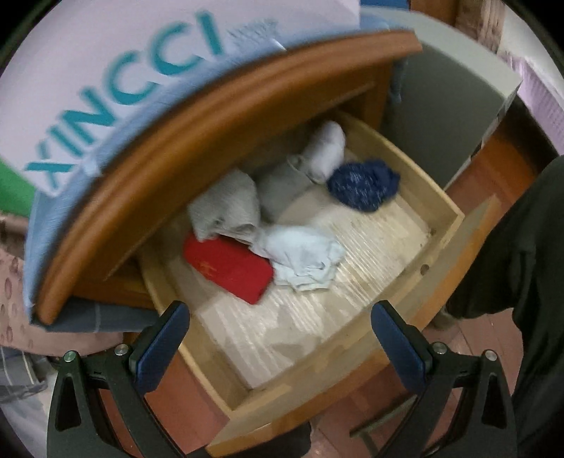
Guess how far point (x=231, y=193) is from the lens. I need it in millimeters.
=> 252 millimeters
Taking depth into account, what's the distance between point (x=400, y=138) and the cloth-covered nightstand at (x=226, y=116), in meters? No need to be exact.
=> 0.40 meters
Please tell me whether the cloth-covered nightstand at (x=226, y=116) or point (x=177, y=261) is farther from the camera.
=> point (x=177, y=261)
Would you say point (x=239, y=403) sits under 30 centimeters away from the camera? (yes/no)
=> yes
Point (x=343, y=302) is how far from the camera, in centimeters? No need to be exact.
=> 26 centimeters
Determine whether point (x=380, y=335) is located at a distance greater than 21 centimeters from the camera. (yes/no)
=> no
